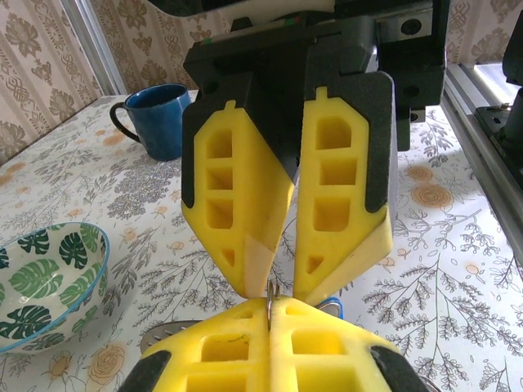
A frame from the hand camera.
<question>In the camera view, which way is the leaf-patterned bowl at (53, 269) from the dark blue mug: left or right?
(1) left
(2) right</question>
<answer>1</answer>
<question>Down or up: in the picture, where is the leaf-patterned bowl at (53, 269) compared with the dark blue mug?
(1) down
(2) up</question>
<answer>1</answer>
